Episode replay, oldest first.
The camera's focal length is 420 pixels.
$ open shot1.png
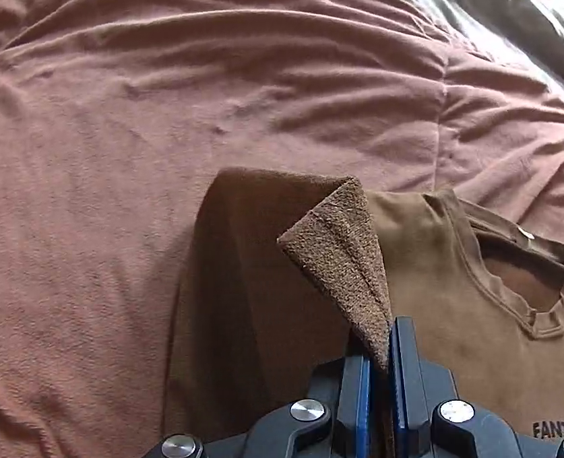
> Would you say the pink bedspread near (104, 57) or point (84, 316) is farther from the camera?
The pink bedspread near (104, 57).
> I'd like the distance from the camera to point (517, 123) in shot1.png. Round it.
Around 44 centimetres.
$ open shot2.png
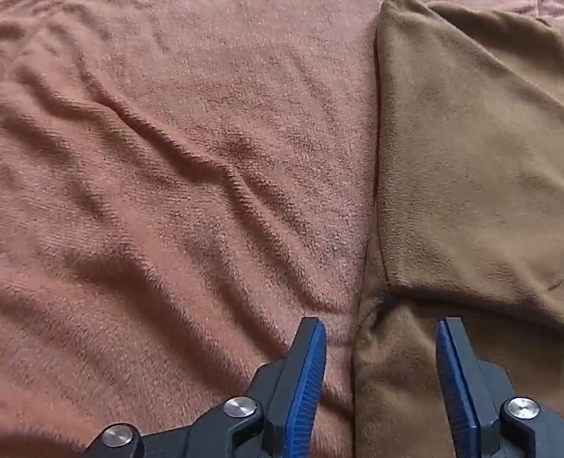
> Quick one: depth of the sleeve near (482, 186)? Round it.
Around 20 centimetres.
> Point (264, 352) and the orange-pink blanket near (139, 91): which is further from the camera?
The orange-pink blanket near (139, 91).
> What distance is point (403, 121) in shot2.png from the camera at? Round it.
Around 21 centimetres.
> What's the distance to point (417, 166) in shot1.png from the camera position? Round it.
Around 35 centimetres.
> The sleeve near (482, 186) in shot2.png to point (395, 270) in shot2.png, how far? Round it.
Around 8 centimetres.
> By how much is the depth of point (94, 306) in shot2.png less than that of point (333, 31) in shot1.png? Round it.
20 centimetres.
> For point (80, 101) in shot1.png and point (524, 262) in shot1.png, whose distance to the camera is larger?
Point (524, 262) in shot1.png.
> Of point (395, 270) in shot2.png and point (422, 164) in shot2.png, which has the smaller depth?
Point (395, 270) in shot2.png.
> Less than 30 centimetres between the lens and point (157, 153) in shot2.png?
Yes.
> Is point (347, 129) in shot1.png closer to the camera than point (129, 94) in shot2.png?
No.
